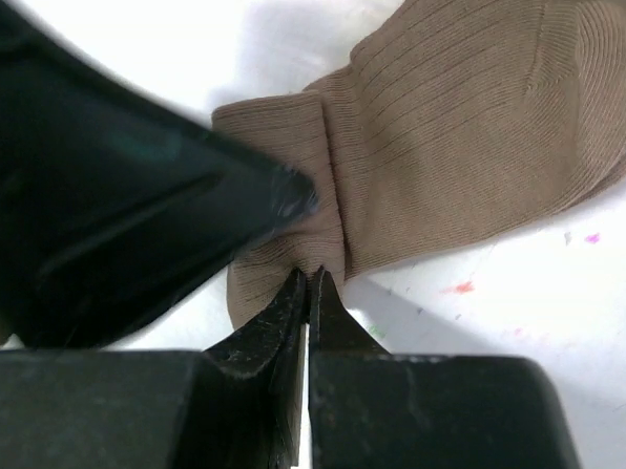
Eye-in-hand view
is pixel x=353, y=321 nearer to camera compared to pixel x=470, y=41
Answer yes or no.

Yes

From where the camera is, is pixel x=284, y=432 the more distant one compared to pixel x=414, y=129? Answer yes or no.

No

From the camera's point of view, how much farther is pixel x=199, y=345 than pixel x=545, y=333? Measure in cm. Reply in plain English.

Just about 8.1 cm.

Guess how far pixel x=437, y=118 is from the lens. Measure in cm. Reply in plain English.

It's roughly 13.2 cm from the lens.

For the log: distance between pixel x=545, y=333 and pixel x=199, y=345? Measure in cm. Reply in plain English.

About 15.6 cm, straight-line.

